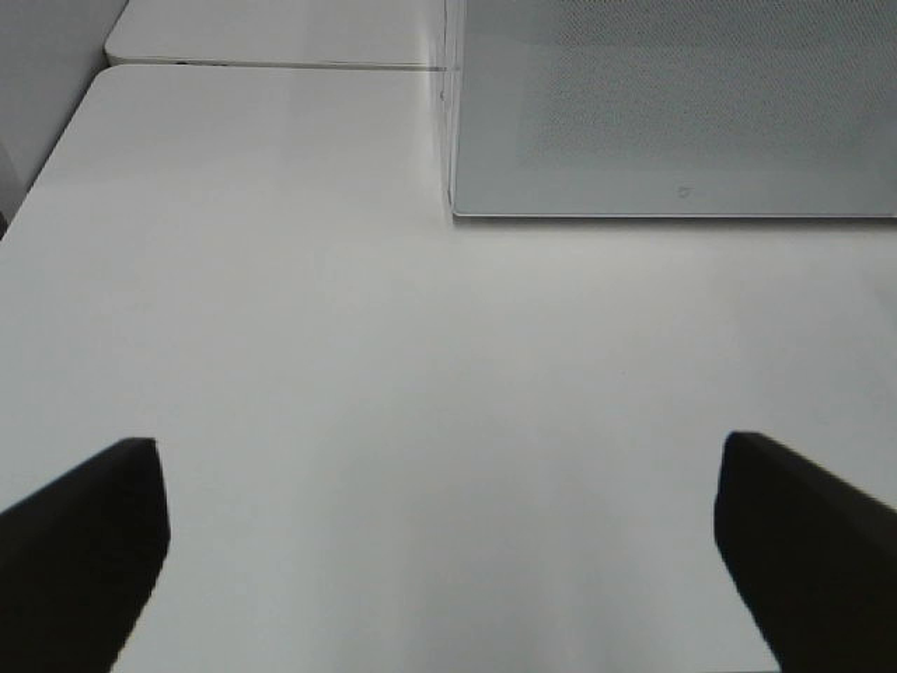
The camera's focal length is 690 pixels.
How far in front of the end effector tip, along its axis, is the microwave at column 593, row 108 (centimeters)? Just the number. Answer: 36.4
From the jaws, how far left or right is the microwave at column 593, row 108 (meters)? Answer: right: 0.101
